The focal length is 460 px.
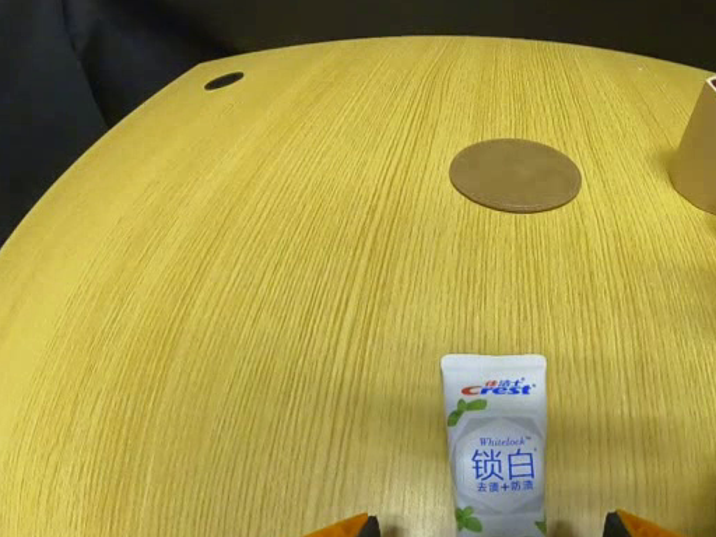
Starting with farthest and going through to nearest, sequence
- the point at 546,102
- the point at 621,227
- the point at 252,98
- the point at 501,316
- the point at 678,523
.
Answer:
the point at 252,98, the point at 546,102, the point at 621,227, the point at 501,316, the point at 678,523

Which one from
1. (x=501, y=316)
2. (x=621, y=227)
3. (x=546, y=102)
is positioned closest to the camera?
(x=501, y=316)

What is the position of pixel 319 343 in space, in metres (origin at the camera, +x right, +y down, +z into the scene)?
(-0.020, 0.041, 0.223)

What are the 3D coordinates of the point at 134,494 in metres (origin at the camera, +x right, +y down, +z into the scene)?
(-0.126, 0.117, 0.184)

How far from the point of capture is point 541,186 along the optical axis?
27.6cm

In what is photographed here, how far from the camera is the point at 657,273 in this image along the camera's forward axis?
21.1 cm

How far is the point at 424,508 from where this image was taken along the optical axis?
0.155m

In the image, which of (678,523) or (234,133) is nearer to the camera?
(678,523)

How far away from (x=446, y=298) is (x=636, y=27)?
552mm

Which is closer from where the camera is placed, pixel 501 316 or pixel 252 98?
pixel 501 316

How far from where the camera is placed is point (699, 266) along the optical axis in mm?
208

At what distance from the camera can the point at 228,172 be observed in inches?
13.94

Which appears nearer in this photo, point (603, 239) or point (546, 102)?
point (603, 239)

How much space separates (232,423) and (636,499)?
0.621 feet

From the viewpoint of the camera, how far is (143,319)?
26.0 cm

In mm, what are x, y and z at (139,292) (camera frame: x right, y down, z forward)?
(-150, 10, 277)

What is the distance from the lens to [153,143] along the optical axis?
1.430 feet

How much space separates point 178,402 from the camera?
0.708 feet

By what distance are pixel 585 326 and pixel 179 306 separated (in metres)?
0.231

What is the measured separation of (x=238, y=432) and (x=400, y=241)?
148 mm

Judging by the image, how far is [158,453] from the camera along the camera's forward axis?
197 mm

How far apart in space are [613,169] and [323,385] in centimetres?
25.8

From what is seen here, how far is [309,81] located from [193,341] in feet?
1.188
